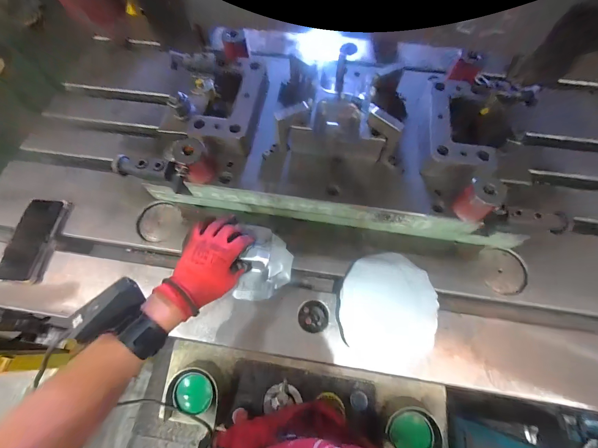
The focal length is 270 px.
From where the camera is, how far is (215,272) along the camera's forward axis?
36.5cm

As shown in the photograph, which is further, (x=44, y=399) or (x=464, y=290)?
(x=464, y=290)

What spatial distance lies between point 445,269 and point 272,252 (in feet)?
1.079

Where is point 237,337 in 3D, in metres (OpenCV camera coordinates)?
(-0.103, 0.191, 0.460)

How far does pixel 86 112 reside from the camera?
1.995 feet

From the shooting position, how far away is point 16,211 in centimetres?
52.1

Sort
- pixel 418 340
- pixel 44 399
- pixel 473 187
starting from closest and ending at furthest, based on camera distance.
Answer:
pixel 44 399
pixel 473 187
pixel 418 340

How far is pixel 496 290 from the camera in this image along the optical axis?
48.6 cm

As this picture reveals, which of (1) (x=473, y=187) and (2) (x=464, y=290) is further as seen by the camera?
(2) (x=464, y=290)

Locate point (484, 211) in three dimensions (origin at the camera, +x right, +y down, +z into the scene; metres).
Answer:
(0.274, -0.018, 0.405)

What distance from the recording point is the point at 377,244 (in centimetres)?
53.2

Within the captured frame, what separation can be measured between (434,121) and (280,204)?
11.62 inches

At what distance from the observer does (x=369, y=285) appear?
46.7 cm

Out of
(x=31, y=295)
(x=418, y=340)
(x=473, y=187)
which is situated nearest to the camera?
(x=473, y=187)

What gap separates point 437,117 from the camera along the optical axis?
46.1cm

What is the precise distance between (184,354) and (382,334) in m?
0.366

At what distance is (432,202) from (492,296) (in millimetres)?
203

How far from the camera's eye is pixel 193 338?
448 millimetres

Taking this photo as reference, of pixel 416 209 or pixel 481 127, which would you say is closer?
pixel 416 209

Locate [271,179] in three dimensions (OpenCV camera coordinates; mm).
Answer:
(-47, -76, 470)

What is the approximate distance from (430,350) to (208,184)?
1.474ft

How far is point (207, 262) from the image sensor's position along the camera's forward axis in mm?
364

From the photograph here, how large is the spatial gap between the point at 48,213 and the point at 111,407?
0.423m
